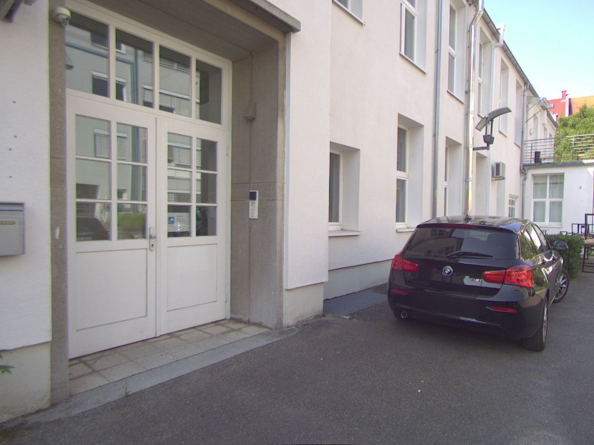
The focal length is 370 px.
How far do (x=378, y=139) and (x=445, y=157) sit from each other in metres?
4.80

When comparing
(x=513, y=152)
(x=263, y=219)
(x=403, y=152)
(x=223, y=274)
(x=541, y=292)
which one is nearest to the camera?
(x=263, y=219)

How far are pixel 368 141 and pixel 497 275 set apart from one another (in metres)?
3.88

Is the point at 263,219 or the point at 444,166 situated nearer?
the point at 263,219

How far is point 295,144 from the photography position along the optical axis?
4493 millimetres

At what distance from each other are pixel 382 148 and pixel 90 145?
5617 millimetres

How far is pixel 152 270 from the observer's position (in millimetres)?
4084

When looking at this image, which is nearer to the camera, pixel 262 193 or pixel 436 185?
pixel 262 193

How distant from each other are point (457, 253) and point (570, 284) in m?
5.23

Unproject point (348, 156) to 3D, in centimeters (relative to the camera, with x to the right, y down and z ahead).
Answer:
(95, -118, 674)

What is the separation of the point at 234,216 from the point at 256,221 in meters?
0.43

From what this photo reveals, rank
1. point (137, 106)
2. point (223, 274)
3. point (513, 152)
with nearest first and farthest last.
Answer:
point (137, 106) < point (223, 274) < point (513, 152)

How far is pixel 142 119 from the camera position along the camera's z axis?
396 cm

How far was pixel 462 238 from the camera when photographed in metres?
4.36

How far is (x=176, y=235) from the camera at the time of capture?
4.30m

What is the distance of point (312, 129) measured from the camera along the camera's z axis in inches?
185

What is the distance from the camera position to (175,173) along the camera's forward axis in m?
8.51

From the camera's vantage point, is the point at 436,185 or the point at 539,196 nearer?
the point at 436,185

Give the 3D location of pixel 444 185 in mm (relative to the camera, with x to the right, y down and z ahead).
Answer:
(4514, -1080, 10940)

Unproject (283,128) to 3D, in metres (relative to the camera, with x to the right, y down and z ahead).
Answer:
(-0.16, -1.08, 4.41)

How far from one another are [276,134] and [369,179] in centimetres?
303

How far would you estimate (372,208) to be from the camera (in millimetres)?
7002

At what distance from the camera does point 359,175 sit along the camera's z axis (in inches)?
259
